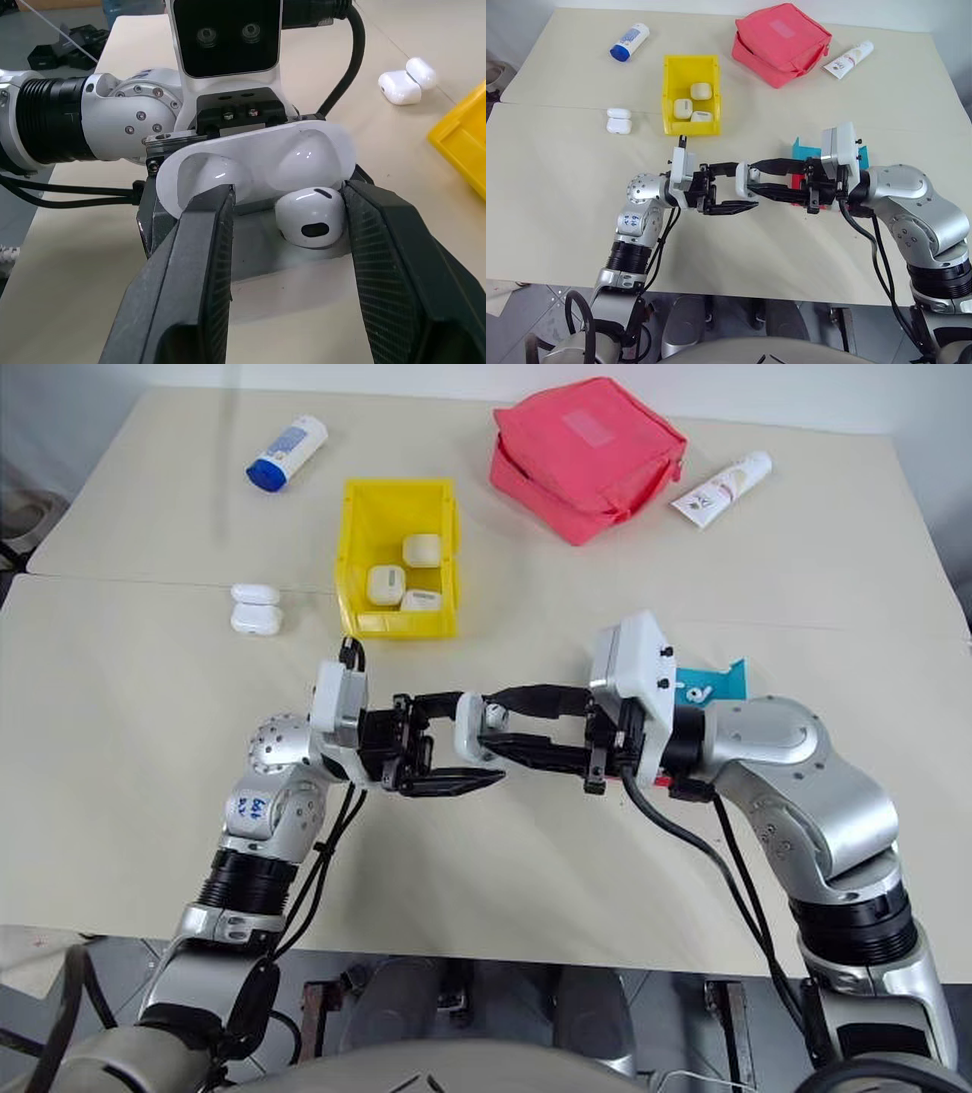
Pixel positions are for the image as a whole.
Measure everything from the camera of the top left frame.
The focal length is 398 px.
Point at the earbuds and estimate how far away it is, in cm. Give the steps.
Location: (308, 217)
Edges: (309, 188), (309, 248)
Span in pixels = 248 - 188 = 60 px
True span ≈ 1.6 cm
Distance from the camera = focal length × true span / span in pixels = 398 × 1.6 / 60 = 10.6 cm
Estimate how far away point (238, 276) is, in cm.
10.5
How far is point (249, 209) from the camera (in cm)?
11.0
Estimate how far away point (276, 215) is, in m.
0.10
